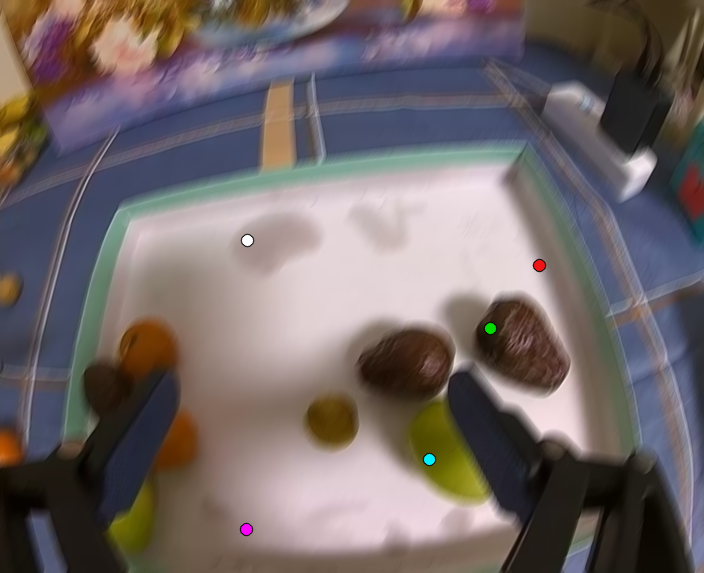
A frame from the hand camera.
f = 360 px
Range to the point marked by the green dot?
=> I'd say 158 mm.
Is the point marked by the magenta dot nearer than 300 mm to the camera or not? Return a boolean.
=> True
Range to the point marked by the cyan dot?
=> That's 131 mm.
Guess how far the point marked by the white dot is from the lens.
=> Its depth is about 225 mm.
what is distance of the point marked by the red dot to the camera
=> Depth: 201 mm.
